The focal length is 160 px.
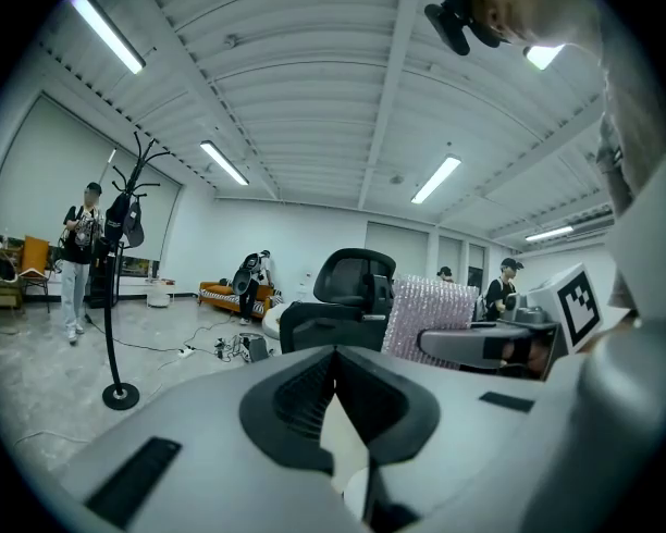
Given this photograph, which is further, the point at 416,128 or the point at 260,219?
the point at 260,219

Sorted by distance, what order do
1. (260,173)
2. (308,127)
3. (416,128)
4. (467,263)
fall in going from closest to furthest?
(416,128) → (308,127) → (260,173) → (467,263)

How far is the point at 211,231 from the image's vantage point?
360.9 centimetres

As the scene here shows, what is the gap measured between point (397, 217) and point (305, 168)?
2260 millimetres

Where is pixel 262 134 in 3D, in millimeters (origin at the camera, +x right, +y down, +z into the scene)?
(-1006, -1892, 1859)

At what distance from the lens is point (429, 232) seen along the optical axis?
3.672m

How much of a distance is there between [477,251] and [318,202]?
4.350 m

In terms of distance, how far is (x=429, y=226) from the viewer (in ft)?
12.071

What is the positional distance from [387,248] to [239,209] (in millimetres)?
3765

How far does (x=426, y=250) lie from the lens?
3706 mm

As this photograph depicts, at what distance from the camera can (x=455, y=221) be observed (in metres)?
3.381

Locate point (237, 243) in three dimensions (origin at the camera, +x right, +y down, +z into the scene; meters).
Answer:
(-2.292, -0.564, 3.608)

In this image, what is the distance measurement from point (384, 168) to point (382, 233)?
170.4cm

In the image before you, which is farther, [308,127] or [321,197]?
[321,197]

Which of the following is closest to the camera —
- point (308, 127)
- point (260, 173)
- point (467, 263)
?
point (308, 127)

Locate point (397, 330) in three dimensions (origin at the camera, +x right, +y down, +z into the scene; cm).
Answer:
(6.6, 6.5, 15.4)

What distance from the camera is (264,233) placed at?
3644 millimetres

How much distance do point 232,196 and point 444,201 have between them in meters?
4.863

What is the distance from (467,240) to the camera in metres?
3.512

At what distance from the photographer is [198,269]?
136.31 inches

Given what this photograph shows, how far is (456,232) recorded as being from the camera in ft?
11.753

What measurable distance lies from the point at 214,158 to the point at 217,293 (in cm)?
246.3

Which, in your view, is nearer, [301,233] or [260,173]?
[260,173]
